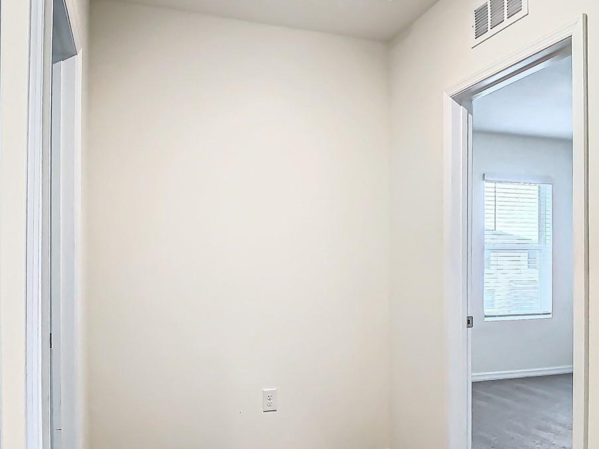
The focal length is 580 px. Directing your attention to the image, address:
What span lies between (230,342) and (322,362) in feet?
1.81

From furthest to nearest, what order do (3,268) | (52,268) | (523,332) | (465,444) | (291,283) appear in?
(523,332) → (291,283) → (465,444) → (52,268) → (3,268)

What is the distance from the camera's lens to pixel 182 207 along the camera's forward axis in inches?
125

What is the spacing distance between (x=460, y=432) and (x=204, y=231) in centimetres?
170

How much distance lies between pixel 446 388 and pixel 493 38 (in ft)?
5.37

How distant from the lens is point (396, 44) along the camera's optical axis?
3.51 meters

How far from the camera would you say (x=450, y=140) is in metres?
2.88

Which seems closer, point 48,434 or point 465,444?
point 48,434

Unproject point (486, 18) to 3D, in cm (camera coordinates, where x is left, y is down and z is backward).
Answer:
(-83, -90, -260)

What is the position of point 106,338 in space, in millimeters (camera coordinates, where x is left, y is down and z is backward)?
(977, 587, -2996)

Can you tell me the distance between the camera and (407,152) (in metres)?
3.32

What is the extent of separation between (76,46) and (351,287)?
6.18 ft

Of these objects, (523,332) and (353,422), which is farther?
(523,332)

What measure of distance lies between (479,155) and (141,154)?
4019 millimetres

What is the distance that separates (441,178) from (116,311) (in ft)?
5.86

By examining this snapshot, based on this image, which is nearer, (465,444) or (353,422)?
(465,444)

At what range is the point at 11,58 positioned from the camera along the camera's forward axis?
1.27 m

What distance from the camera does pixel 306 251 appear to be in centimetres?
336

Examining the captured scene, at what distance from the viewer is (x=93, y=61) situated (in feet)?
10.2

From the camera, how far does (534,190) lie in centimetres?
633

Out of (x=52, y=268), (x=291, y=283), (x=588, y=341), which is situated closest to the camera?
(x=588, y=341)

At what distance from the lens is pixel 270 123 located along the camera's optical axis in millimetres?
3360

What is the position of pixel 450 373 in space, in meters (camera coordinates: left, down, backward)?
(-0.75, 0.74, -2.80)
